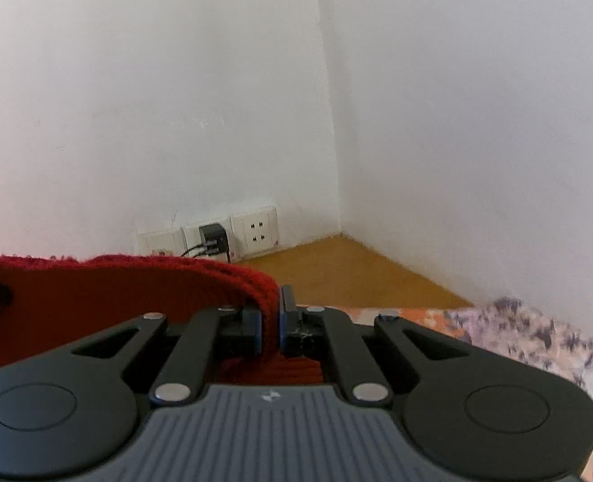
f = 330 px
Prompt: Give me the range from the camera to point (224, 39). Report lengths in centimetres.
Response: roughly 50.8 cm

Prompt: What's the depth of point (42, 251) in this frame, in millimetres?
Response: roughly 482 mm

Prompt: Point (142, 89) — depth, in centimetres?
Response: roughly 48.0 cm

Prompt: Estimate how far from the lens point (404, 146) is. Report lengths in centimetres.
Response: roughly 49.2 cm

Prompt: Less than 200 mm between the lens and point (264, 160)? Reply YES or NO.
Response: NO

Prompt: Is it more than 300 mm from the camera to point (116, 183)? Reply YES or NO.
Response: YES

